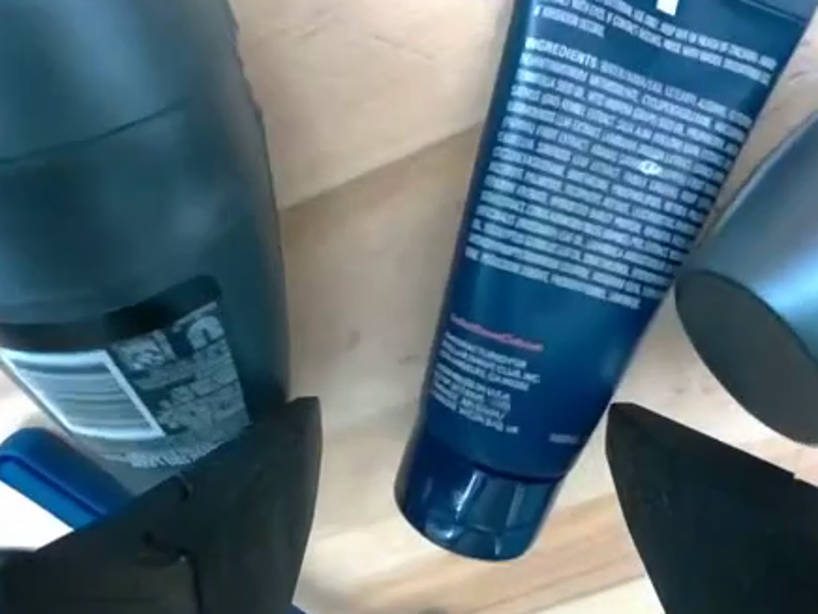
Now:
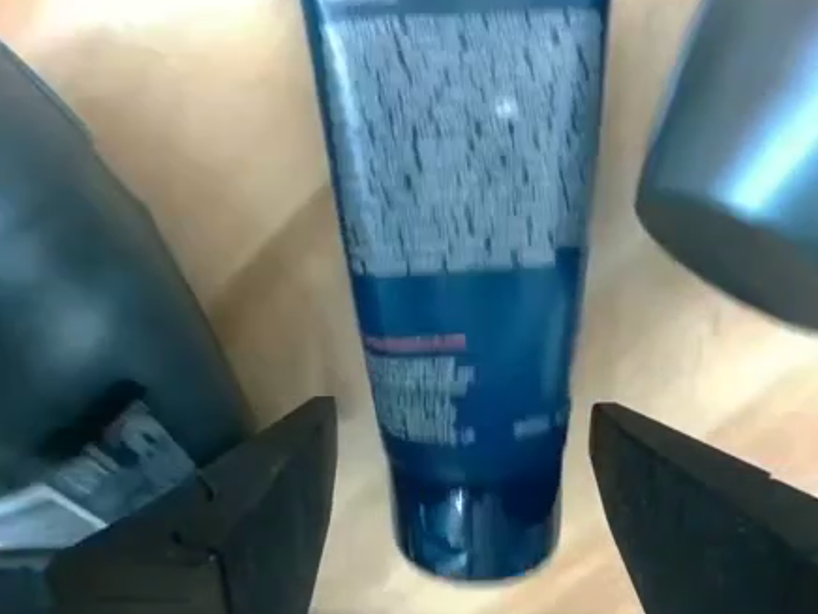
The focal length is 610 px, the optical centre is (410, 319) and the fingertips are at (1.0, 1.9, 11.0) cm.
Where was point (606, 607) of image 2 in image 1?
[486, 603]
